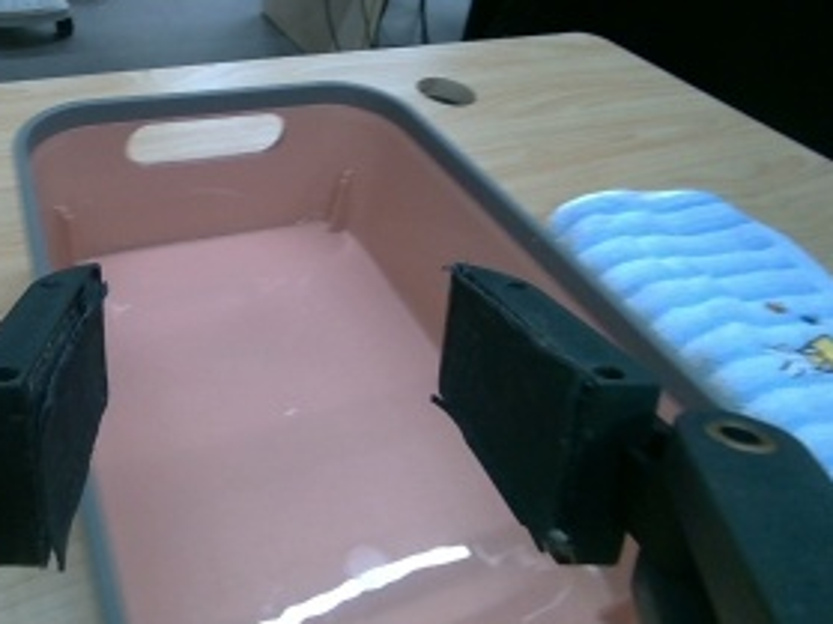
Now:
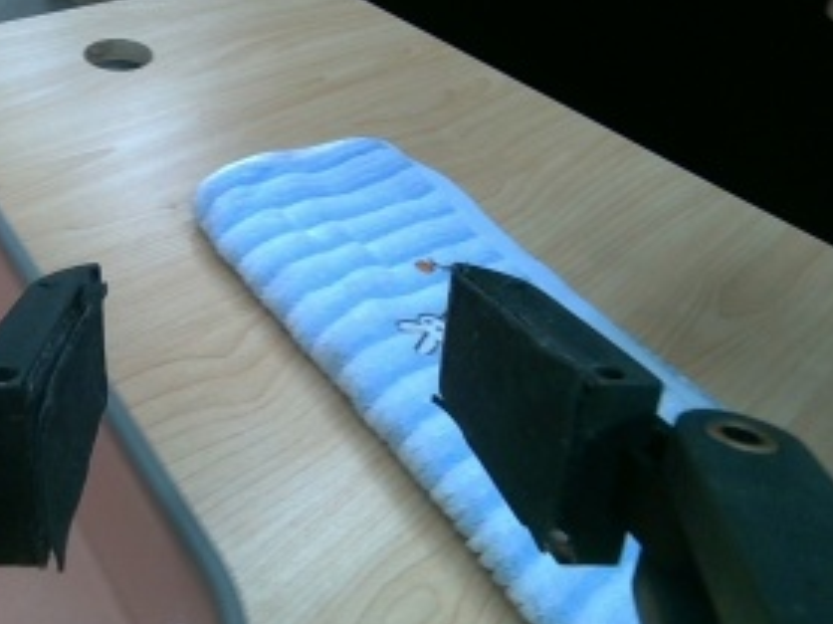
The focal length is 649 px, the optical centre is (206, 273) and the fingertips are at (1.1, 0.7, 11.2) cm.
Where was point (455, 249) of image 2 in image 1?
[801, 299]
